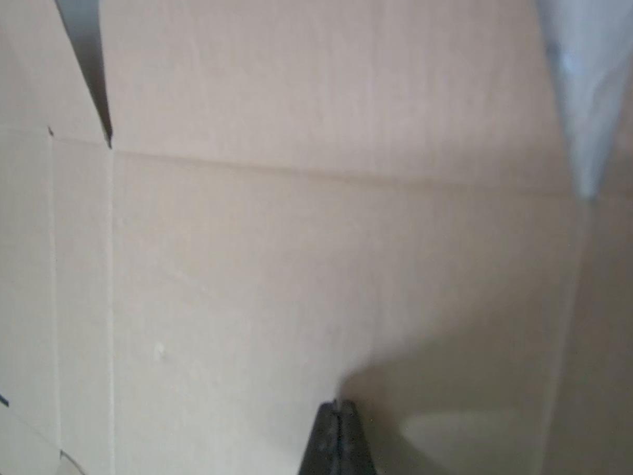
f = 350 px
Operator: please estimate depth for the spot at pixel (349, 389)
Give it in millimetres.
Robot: approx. 99 mm
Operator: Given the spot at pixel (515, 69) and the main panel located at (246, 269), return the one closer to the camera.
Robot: the spot at pixel (515, 69)
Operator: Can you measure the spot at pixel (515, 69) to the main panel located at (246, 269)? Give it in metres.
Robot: approx. 0.084 m
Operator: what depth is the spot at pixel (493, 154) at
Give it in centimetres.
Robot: approx. 7.1 cm
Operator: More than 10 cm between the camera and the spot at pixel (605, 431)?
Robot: no
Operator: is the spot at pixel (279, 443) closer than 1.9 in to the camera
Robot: no
